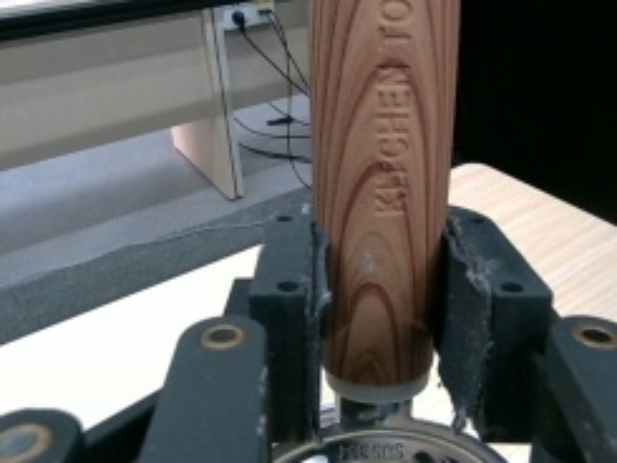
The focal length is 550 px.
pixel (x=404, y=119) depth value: 0.089 metres
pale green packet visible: No
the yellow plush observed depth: Not in frame
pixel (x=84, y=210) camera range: 2.332 metres
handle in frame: Yes
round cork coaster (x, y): No round cork coaster in view
